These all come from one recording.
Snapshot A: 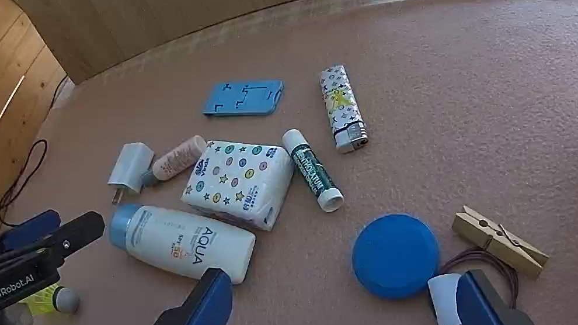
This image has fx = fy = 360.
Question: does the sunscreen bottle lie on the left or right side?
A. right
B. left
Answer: B.

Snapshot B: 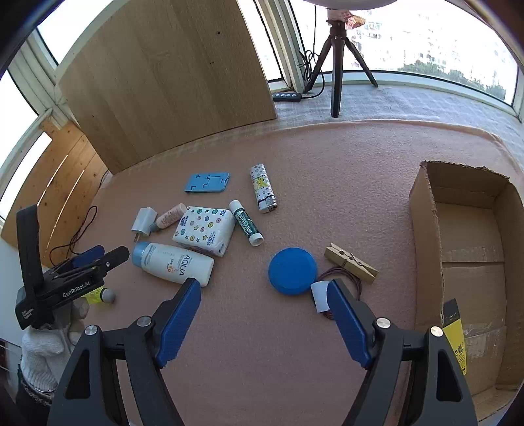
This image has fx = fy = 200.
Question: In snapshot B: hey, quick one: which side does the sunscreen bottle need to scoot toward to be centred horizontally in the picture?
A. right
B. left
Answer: A.

